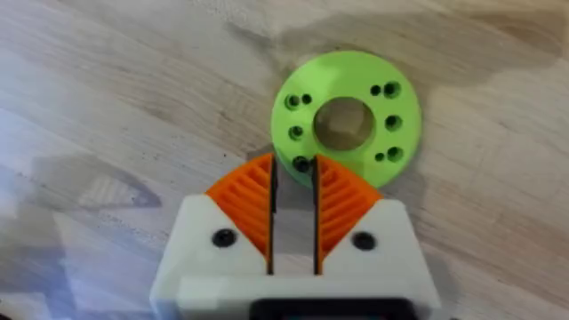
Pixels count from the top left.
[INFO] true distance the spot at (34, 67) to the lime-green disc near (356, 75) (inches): 9
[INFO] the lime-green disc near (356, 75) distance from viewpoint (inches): 7
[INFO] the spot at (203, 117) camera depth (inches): 9
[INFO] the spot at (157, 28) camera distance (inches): 9
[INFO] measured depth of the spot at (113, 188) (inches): 10
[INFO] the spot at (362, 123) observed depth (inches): 8
